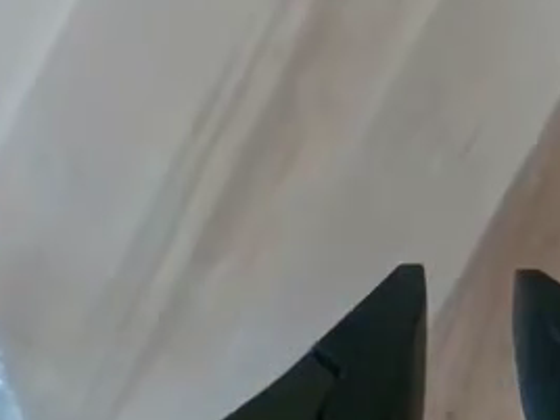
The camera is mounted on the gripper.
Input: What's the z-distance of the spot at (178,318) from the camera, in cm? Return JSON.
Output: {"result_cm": 21}
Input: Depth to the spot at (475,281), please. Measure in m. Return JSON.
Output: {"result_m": 0.19}
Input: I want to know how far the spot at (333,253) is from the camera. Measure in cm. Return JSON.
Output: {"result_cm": 20}
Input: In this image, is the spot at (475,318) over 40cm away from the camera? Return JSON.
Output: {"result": false}
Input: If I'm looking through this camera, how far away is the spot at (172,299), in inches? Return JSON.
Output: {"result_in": 8}
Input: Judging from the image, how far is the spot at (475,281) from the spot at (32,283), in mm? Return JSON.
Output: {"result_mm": 129}
